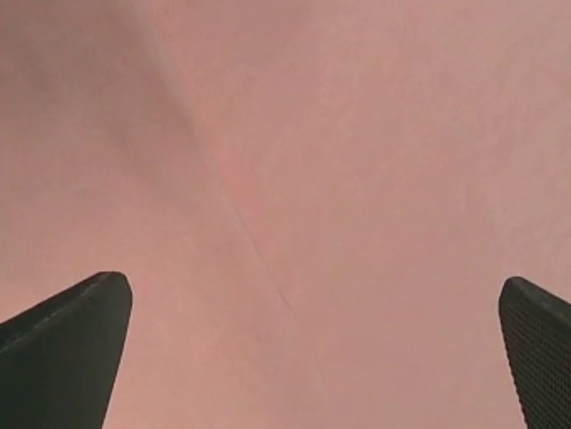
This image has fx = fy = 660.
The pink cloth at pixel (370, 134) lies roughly 5.4 in from the fingertips.
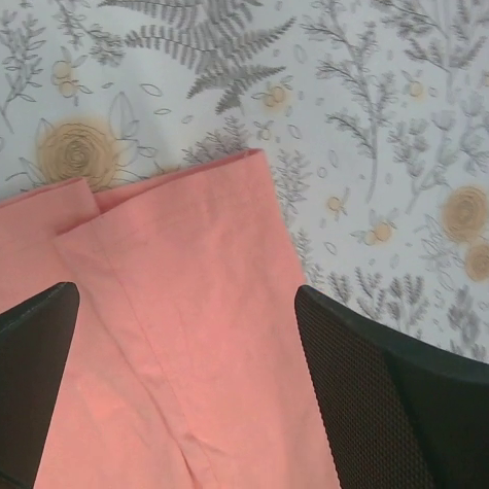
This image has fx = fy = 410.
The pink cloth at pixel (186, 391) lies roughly 5.7 in from the fingertips.
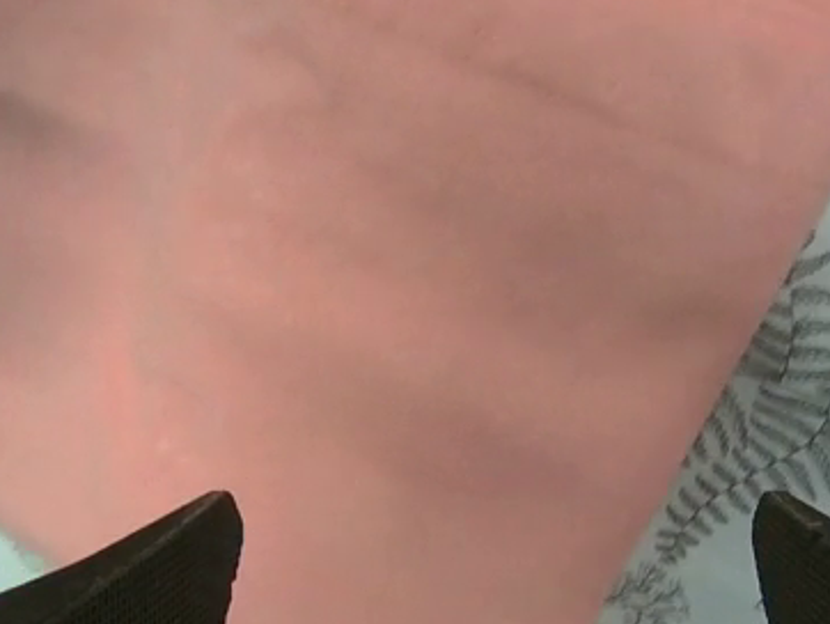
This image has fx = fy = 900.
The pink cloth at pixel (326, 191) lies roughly 4.1 in from the fingertips.
